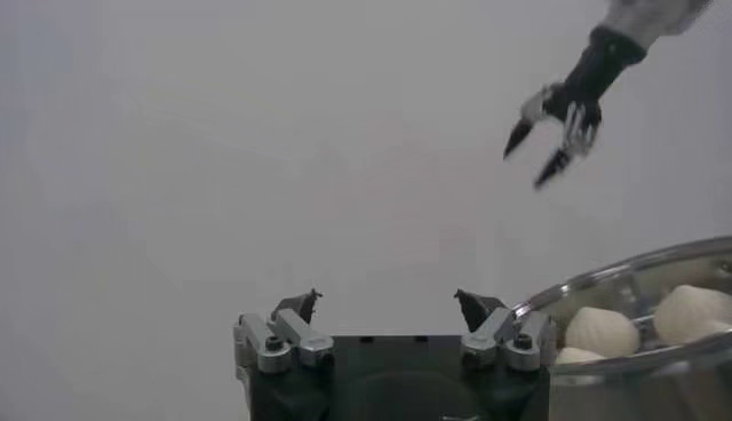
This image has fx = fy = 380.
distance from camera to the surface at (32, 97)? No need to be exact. 644 millimetres
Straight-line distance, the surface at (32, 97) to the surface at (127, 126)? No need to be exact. 170 millimetres
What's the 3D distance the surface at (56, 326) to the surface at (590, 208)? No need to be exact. 935 millimetres
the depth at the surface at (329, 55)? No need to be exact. 678 millimetres
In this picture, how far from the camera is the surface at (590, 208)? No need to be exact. 671 millimetres
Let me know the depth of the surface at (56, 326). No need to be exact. 613 millimetres
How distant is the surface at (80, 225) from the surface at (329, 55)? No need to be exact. 519 millimetres
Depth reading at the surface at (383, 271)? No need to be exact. 643 millimetres
